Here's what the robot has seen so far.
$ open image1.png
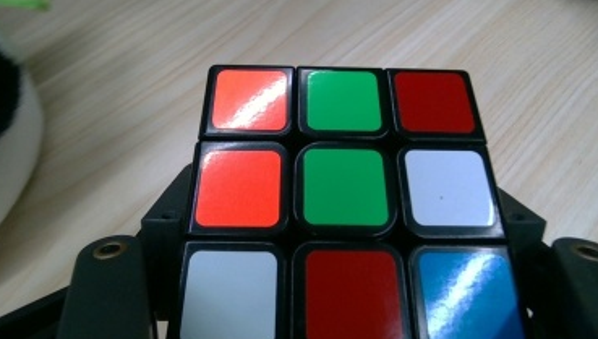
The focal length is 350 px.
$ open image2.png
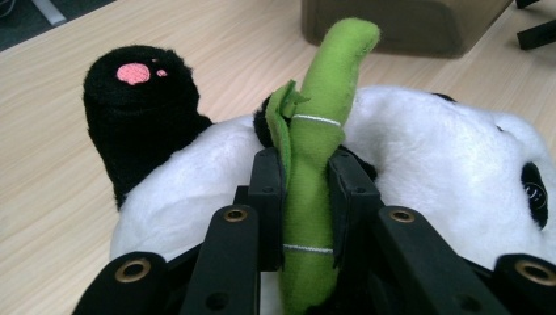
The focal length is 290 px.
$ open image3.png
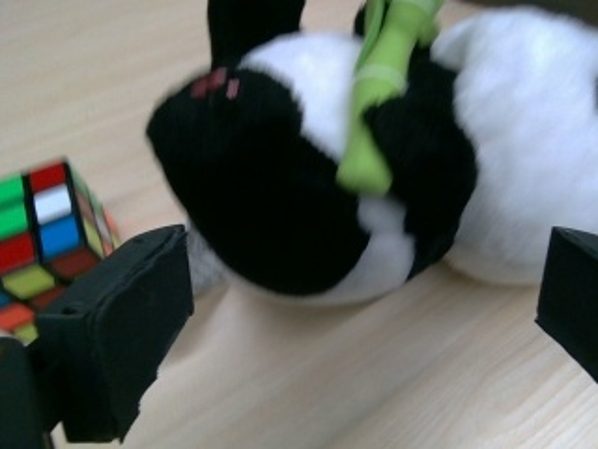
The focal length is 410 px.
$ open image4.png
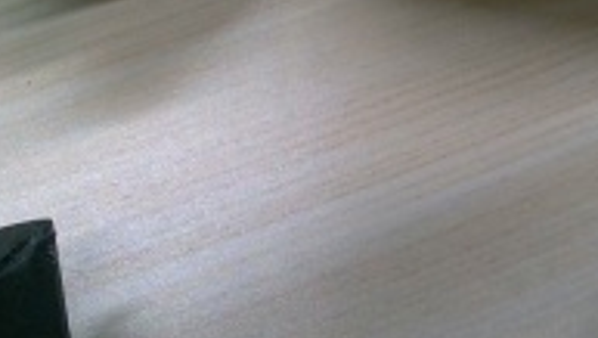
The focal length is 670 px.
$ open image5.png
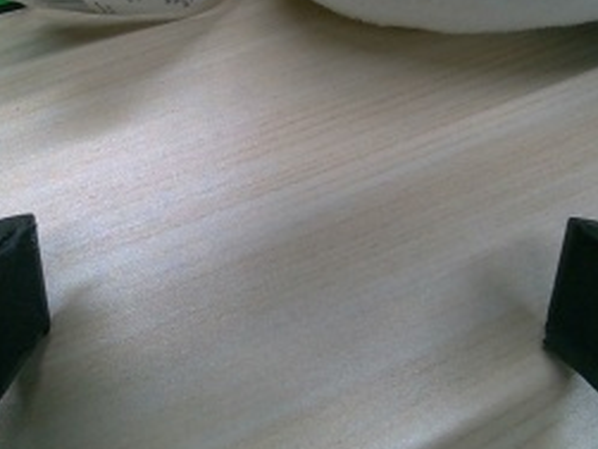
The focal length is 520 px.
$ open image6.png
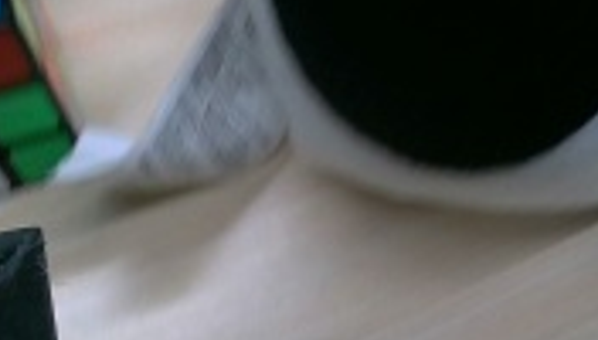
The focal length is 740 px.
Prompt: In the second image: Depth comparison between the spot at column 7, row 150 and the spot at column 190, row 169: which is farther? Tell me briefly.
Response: The spot at column 7, row 150 is farther.

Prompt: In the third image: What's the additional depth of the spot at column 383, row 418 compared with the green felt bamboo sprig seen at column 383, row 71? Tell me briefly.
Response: Around 4.1cm deeper.

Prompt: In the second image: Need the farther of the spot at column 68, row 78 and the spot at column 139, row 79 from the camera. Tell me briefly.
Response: The spot at column 68, row 78 is farther.

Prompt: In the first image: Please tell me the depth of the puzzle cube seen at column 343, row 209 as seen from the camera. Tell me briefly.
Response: It's roughly 6.6cm from the lens.

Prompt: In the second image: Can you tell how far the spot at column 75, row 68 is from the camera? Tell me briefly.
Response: 31.3cm.

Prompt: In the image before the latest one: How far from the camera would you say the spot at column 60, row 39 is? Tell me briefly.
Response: I'd estimate 12.3cm.

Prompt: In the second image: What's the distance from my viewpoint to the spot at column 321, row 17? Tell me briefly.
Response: The camera is 30.8cm from the spot at column 321, row 17.

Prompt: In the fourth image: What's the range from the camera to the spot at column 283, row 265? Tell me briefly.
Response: The spot at column 283, row 265 sits about 10.3cm away.

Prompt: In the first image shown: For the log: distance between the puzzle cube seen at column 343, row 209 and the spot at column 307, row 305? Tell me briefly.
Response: About 1.8cm apart.

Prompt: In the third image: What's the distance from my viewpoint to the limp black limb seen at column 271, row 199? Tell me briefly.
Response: Roughly 13.5cm from the viewpoint.

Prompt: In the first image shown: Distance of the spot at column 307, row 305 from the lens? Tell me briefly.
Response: The depth is 5.9cm.

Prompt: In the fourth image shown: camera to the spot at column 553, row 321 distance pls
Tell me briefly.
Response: Around 9.6cm.

